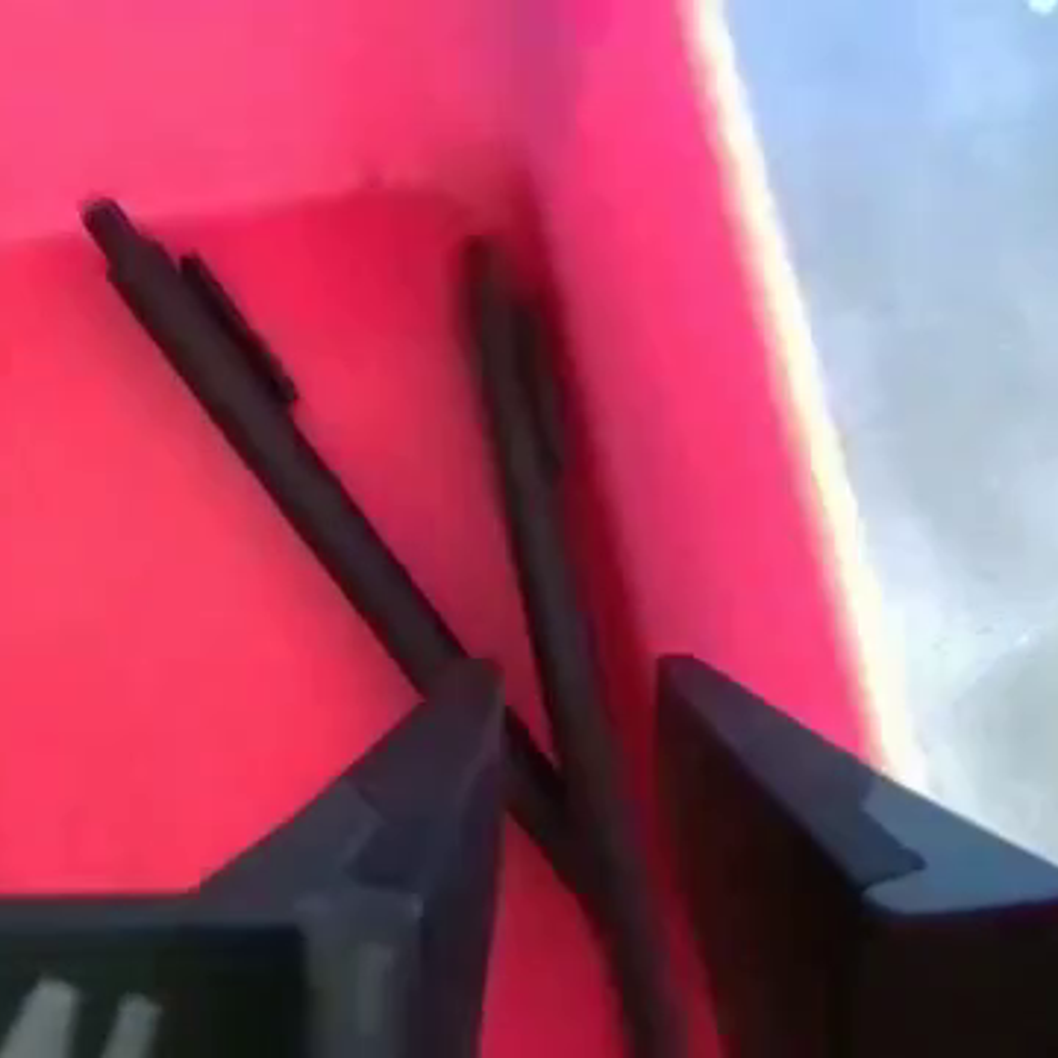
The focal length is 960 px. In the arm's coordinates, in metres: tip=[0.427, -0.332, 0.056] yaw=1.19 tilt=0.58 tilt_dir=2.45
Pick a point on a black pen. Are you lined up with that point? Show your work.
Black pen: pixel (224, 362)
Going straight down, the gripper lands at: (517, 697)
Error right in the image ≈ -0.047 m
Error up in the image ≈ 0.052 m
Image right, in the arm's axes = (cos(yaw), sin(yaw)) = (cos(1.19), sin(1.19)) = (0.372, 0.928)
Image up, in the arm's axes = (-sin(yaw), cos(yaw)) = (-0.928, 0.372)
Move = error right × image right + error up × image up = -0.047 × (0.372, 0.928) + 0.052 × (-0.928, 0.372) = (-0.066, -0.024) m
New position = tip + move = (0.427, -0.332) + (-0.066, -0.024) = (0.361, -0.356) m
Length of the move = √((-0.066)² + (-0.024)²) = 0.070 m
Lined up (within 0.02 m)? 0.070 ≥ 0.02, so no
